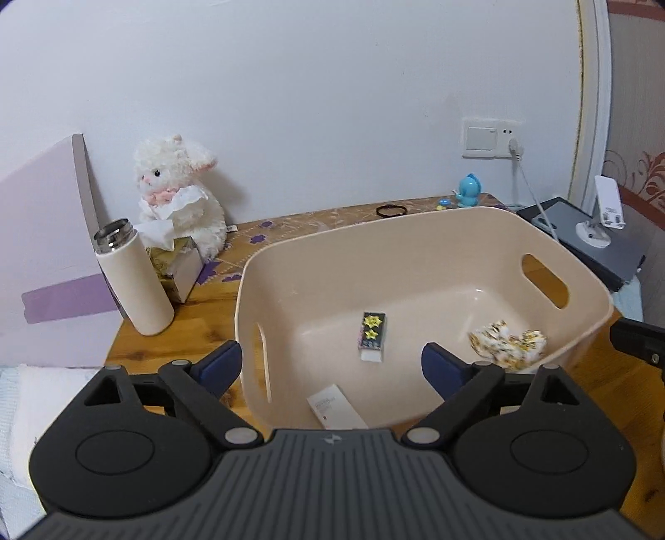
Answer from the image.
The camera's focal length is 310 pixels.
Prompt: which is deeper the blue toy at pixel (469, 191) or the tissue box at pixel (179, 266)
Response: the blue toy

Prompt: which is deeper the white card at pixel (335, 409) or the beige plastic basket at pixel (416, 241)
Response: the beige plastic basket

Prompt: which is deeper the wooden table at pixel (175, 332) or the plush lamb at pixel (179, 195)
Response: the plush lamb

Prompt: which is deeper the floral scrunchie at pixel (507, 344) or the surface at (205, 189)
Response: the surface at (205, 189)

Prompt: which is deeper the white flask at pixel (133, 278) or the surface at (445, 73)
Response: the surface at (445, 73)

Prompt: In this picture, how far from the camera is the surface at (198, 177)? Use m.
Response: 0.492 metres

